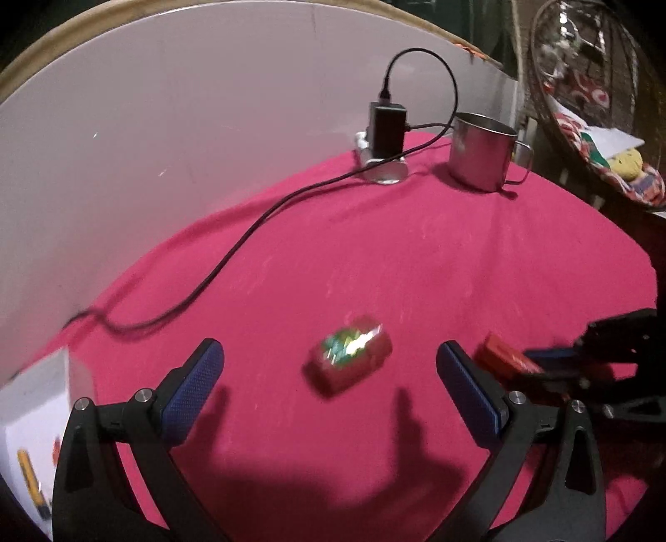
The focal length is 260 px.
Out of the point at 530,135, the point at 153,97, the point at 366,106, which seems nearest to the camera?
the point at 153,97

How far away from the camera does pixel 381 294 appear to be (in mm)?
184

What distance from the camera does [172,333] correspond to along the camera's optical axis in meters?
0.167

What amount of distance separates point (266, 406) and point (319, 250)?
13.4 cm

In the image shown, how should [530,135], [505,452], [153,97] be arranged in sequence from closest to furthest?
[505,452] → [153,97] → [530,135]

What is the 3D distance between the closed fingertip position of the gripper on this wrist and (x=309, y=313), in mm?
49

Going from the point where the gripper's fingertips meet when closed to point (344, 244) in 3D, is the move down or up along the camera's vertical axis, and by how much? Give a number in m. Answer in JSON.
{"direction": "up", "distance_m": 0.059}

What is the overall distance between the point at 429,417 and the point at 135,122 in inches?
12.65

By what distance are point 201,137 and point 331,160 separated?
19.5 centimetres

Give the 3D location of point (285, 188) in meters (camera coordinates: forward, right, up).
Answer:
(0.300, -0.054, 0.104)

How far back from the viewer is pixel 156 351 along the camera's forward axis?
0.156m

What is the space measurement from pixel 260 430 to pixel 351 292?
11.4cm

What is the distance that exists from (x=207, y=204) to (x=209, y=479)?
10.23 inches

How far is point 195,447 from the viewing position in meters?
0.111

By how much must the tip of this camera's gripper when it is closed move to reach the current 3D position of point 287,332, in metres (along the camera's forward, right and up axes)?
(0.036, -0.028, -0.005)

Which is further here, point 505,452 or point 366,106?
point 366,106

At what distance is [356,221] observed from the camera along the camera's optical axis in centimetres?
24.4

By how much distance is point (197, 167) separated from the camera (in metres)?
0.226

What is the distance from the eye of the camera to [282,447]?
115mm

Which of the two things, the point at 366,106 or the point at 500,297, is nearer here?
the point at 500,297

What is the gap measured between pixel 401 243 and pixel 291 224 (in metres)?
0.107

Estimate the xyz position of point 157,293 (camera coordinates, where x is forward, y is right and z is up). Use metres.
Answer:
(0.193, -0.154, -0.018)

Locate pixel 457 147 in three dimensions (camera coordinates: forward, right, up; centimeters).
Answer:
(27.3, 16.6, 16.2)

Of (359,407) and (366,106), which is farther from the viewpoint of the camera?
(366,106)

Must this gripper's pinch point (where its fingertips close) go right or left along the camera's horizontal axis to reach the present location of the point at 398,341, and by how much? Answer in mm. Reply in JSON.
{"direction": "right", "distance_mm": 45}

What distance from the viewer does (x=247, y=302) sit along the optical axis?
185mm

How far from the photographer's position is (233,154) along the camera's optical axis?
0.823ft
